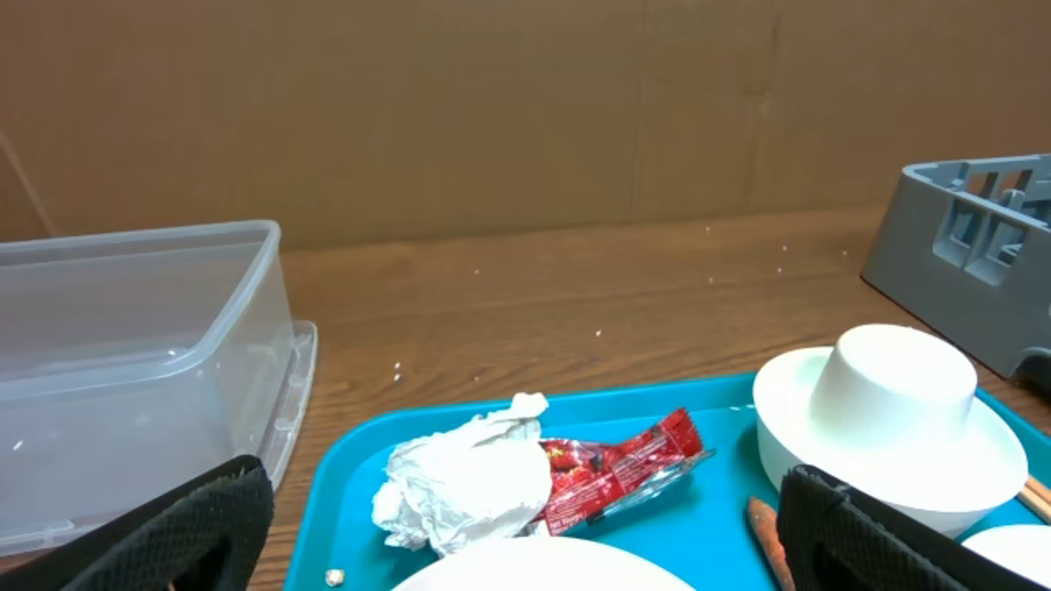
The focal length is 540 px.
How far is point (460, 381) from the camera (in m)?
0.388
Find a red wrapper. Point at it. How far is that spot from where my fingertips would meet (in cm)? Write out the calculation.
Where the fingertips would meet: pixel (521, 485), depth ≈ 9.5 cm
Red wrapper: pixel (608, 476), depth ≈ 28.0 cm
Ahead = object depth - fingertip depth = 28.0 - 9.5 = 18.5 cm
Right of the fingertips ≈ 4.4 cm
Down from the fingertips ≈ 6.1 cm
Straight-line distance = sqrt(ahead^2 + right^2 + down^2) = sqrt(18.5^2 + 4.4^2 + 6.1^2) = 20.0 cm
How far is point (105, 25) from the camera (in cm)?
47.6
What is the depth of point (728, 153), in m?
0.605
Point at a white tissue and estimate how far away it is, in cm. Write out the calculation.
Pixel: (465, 491)
Edge pixels: (377, 525), (544, 452)
Apparent size = sqrt((544 - 377)^2 + (525 - 452)^2) = 182 px
True size ≈ 8.9 cm
Distance = focal length * true size / apparent size = 540 * 8.9 / 182 = 26.4 cm
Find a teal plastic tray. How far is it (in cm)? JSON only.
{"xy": [683, 531], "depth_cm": 27.1}
